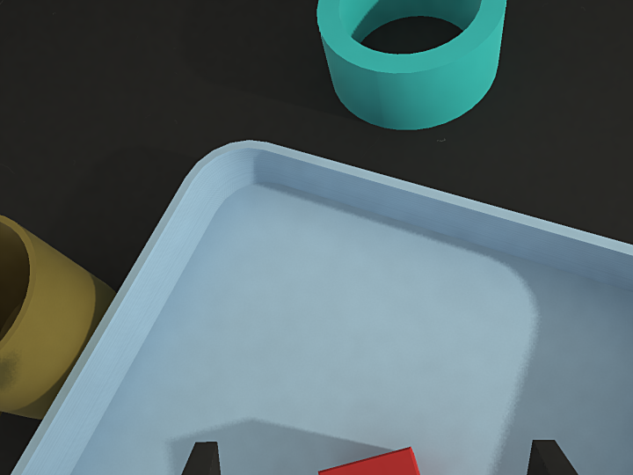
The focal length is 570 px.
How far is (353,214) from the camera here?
306 mm

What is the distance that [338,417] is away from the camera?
26.2cm

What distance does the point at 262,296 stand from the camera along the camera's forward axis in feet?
0.969

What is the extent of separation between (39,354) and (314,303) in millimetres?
127

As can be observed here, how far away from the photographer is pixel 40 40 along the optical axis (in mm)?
423

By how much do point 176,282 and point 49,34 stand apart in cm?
24.4

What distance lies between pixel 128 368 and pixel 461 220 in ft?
0.603

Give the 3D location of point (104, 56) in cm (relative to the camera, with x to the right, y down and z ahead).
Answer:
(-15.1, -12.8, 40.2)

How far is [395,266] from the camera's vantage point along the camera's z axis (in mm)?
289

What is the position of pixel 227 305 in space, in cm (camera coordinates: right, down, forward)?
(-4.7, 3.6, 29.7)

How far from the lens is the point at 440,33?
1.155ft

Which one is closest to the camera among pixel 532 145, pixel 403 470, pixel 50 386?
pixel 403 470

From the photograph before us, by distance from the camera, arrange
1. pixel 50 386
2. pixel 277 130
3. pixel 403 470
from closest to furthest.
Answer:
pixel 403 470, pixel 50 386, pixel 277 130

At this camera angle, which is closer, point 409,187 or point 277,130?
point 409,187

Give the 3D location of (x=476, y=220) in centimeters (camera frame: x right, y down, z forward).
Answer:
(7.4, -0.8, 26.3)

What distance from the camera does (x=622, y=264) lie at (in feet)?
0.796

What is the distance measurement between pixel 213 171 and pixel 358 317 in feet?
0.357

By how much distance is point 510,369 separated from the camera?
0.257m

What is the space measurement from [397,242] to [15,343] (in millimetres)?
181

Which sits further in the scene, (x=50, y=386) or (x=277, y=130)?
(x=277, y=130)

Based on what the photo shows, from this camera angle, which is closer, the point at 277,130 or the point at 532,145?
the point at 532,145

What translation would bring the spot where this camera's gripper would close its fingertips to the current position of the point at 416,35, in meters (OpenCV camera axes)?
(0.050, -0.175, 0.233)

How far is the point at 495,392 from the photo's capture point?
0.253 meters

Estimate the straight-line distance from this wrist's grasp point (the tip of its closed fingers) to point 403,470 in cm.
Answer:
10.1

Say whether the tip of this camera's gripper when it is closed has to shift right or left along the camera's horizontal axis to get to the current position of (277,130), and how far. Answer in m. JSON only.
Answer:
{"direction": "left", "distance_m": 0.036}

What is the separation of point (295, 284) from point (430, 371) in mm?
81

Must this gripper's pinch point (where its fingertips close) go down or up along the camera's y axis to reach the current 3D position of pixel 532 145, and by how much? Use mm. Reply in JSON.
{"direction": "up", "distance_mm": 98}
